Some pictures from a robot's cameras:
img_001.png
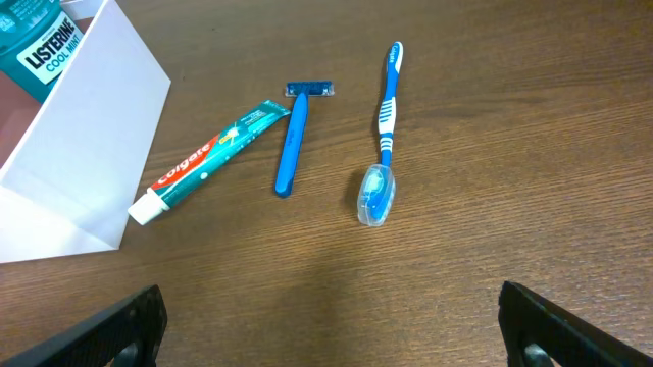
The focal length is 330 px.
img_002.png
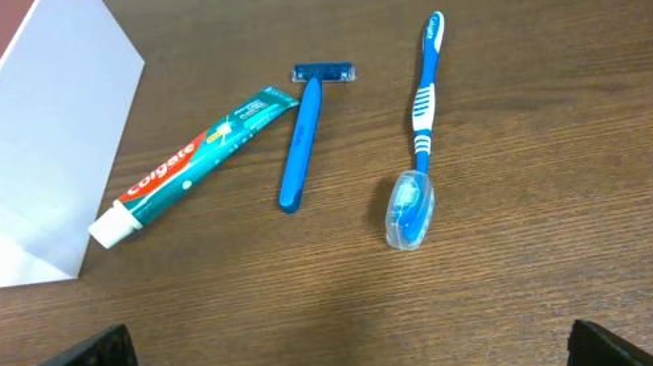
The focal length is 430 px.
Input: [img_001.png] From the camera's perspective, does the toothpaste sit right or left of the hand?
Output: Left
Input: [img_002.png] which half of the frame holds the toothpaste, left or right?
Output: Left
